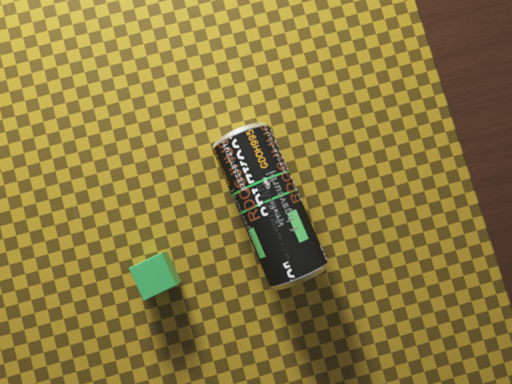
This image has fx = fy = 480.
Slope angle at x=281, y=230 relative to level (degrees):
2°
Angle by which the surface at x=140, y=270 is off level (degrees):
0°
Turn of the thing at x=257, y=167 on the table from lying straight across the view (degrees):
67°
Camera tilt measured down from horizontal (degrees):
85°
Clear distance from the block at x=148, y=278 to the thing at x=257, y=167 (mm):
71 mm
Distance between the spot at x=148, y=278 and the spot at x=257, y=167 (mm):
129 mm
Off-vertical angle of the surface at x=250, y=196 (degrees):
60°
